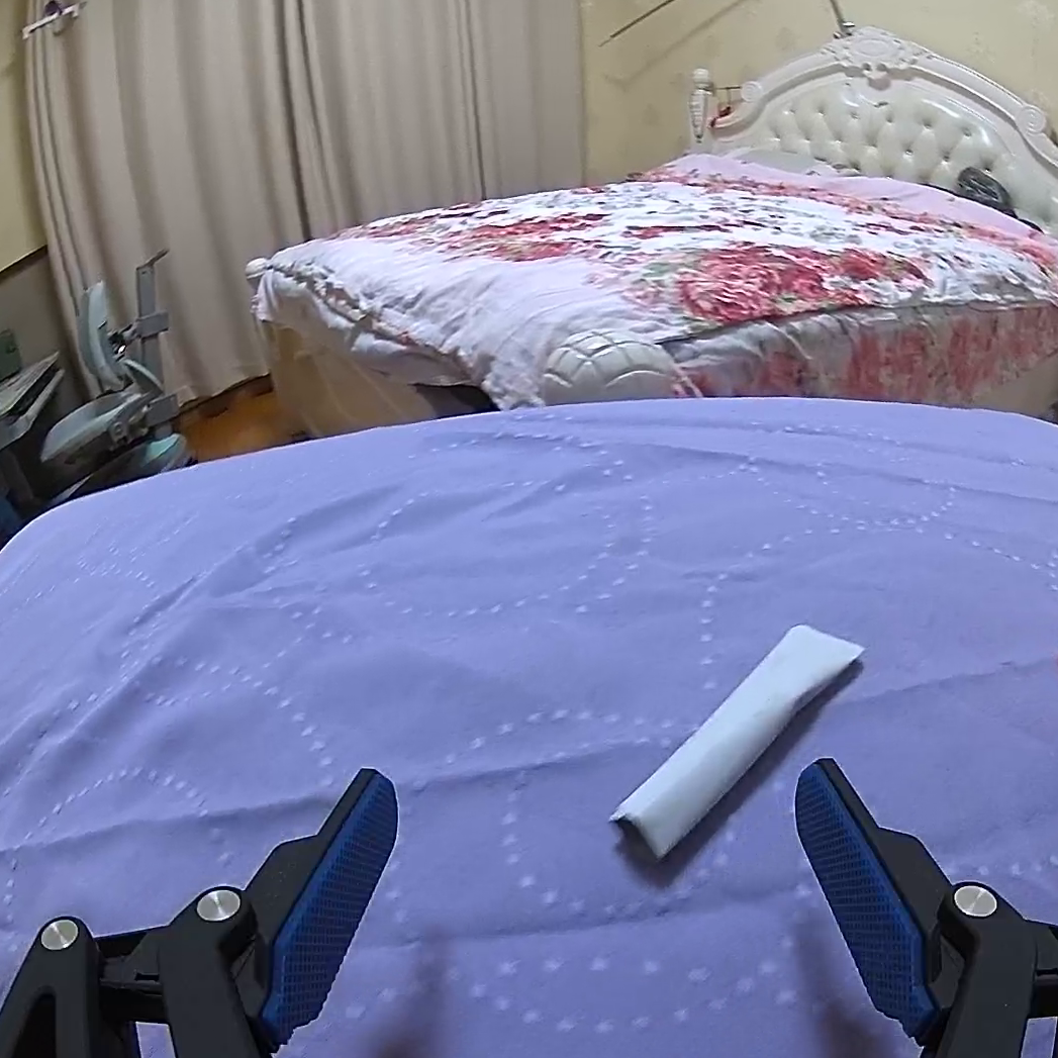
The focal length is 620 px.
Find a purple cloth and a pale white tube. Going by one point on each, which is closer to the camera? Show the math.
Purple cloth: at (561, 1043), depth ~ 10.7 cm
Pale white tube: at (673, 801), depth ~ 13.6 cm
Compare the depths: 10.7 < 13.6
Answer: purple cloth
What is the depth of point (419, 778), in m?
0.159
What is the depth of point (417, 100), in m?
1.874
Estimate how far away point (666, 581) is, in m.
0.213
